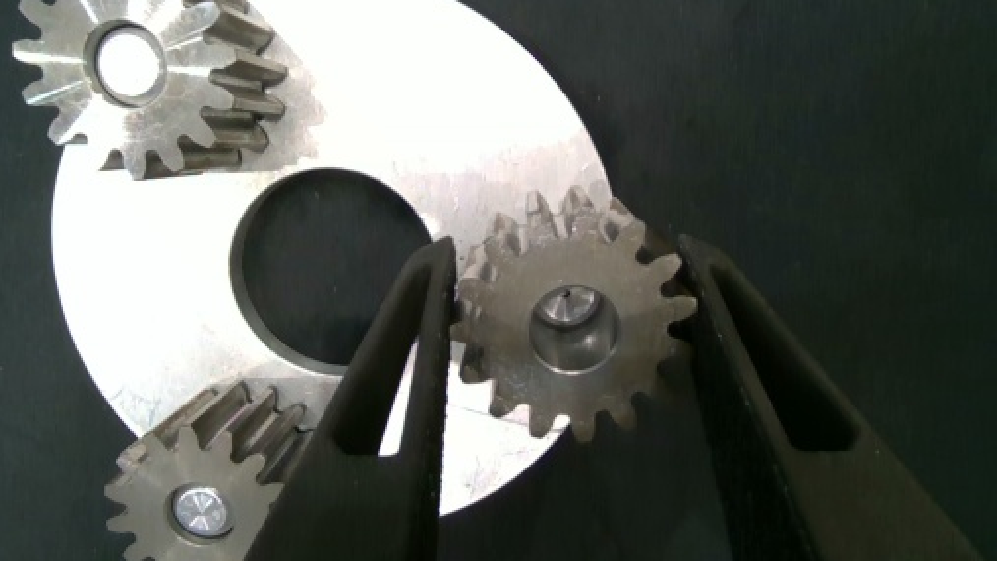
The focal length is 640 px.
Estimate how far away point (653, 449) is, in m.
0.169
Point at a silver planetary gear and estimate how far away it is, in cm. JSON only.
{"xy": [567, 310], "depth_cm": 12.2}
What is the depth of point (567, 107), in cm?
14.5
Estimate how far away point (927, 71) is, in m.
0.147
